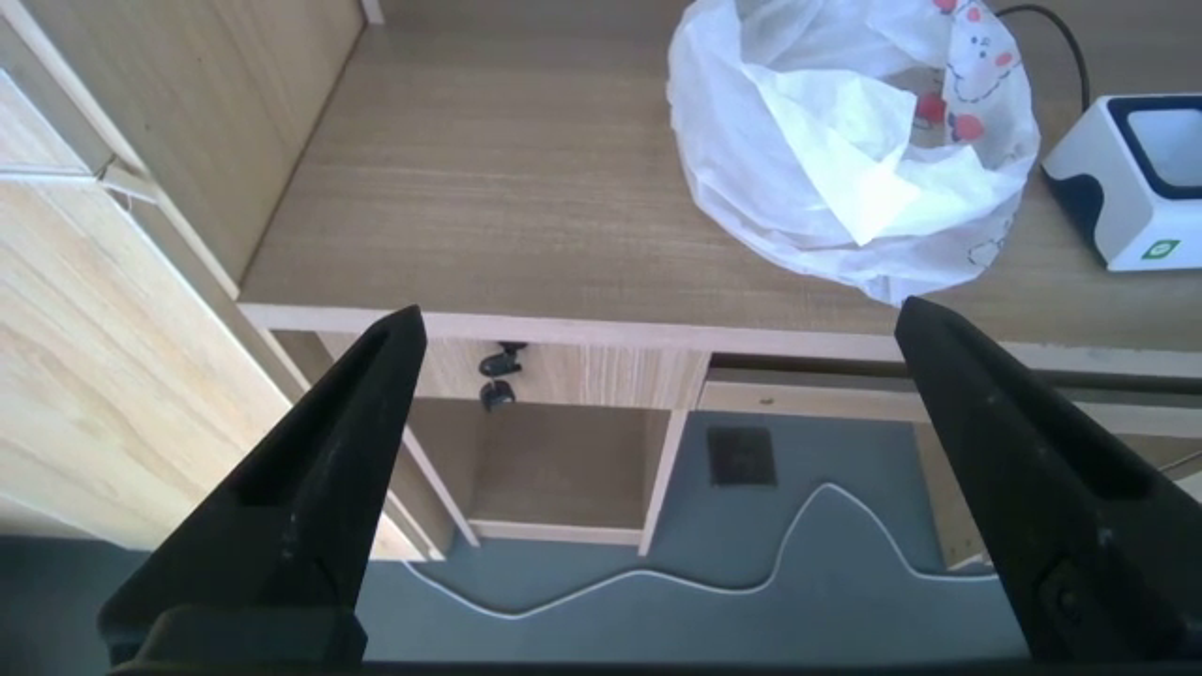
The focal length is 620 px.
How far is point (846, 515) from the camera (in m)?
1.038
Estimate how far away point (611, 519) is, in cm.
89.4
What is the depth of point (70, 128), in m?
0.280
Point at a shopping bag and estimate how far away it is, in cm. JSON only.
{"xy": [846, 132], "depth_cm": 34.6}
